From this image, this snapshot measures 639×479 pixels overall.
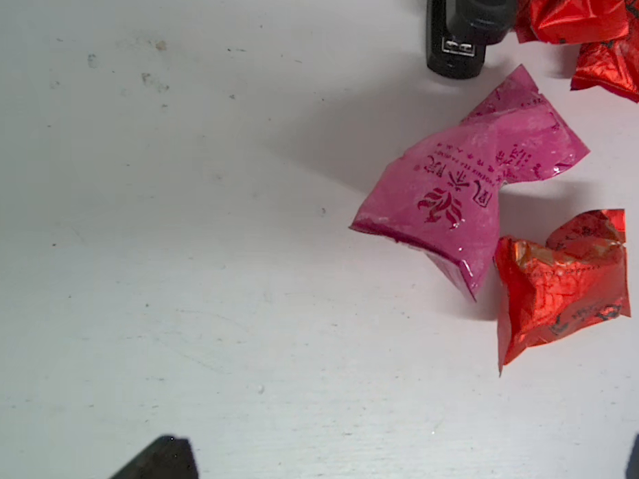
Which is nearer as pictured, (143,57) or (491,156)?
(491,156)

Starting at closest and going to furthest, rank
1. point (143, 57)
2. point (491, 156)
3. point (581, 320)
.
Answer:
point (491, 156)
point (581, 320)
point (143, 57)

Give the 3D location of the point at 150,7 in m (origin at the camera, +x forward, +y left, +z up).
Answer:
(0.217, 0.072, 0.097)

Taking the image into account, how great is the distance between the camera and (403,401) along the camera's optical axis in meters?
0.220

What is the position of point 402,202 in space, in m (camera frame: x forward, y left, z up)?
(0.164, -0.031, 0.013)

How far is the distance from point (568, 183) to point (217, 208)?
0.175m

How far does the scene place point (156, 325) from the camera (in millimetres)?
217

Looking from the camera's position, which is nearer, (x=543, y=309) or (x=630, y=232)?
(x=543, y=309)

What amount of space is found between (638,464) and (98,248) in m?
0.204

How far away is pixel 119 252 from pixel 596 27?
0.760 feet

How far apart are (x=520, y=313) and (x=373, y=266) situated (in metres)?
0.071

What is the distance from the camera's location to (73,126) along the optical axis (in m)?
0.216

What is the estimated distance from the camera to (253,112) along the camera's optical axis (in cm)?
21.8

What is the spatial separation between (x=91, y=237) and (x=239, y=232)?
0.058 meters

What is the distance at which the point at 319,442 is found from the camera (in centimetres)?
21.9

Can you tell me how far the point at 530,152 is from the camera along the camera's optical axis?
189 mm

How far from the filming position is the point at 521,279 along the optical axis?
17.7 centimetres

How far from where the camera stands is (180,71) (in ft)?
0.711

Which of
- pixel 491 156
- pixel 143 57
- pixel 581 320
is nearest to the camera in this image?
pixel 491 156

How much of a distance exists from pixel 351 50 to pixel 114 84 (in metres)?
0.104

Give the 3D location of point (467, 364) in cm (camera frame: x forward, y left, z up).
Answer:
(22.1, -7.3, -5.7)

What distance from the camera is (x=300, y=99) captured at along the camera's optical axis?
0.716 ft

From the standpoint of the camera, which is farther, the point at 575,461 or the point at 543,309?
the point at 575,461
